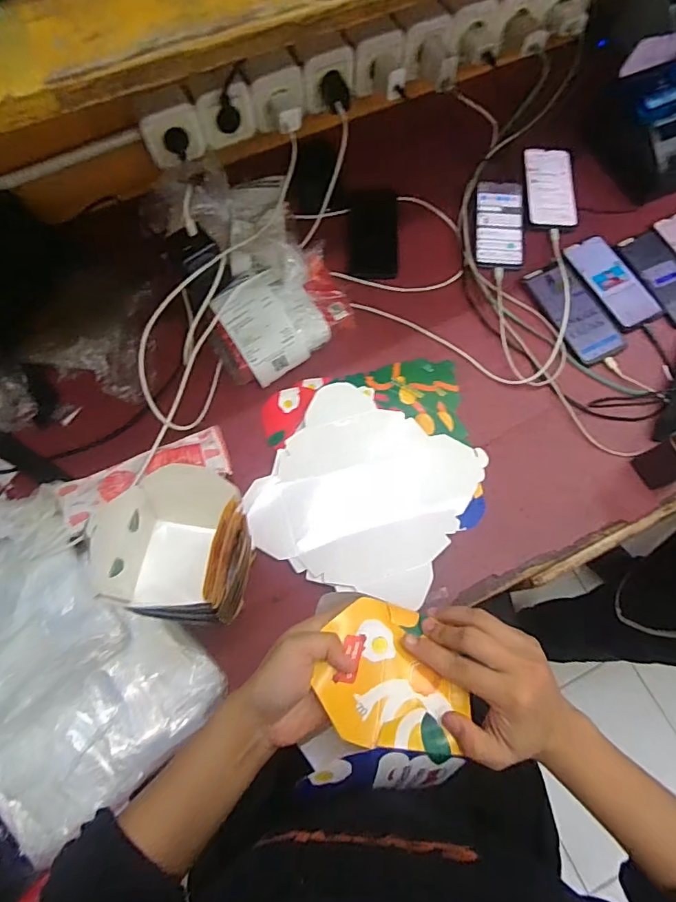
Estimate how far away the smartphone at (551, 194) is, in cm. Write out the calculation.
Edge pixels: (544, 148), (551, 229)
Physical span parallel to the image plane ≈ 13.3 cm
Span in pixels = √((551 - 544)² + (229 - 148)²) = 81 px
Focal length ≈ 480 px
Depth = focal length × physical span / span in pixels = 480 × 13.3 / 81 = 78.8 cm
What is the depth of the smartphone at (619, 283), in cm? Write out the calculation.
Edge pixels: (581, 242), (646, 323)
Physical span parallel to the image plane ≈ 15.8 cm
Span in pixels = √((646 - 581)² + (323 - 242)²) = 104 px
Depth = focal length × physical span / span in pixels = 480 × 15.8 / 104 = 72.9 cm
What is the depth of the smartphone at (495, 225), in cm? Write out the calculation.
Edge pixels: (498, 182), (497, 268)
Physical span parallel to the image plane ≈ 13.7 cm
Span in pixels = √((498 - 497)² + (268 - 182)²) = 86 px
Depth = focal length × physical span / span in pixels = 480 × 13.7 / 86 = 76.5 cm
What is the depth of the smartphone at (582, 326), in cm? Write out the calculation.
Edge pixels: (539, 271), (606, 358)
Physical span parallel to the image plane ≈ 16.3 cm
Span in pixels = √((606 - 539)² + (358 - 271)²) = 110 px
Depth = focal length × physical span / span in pixels = 480 × 16.3 / 110 = 71.1 cm
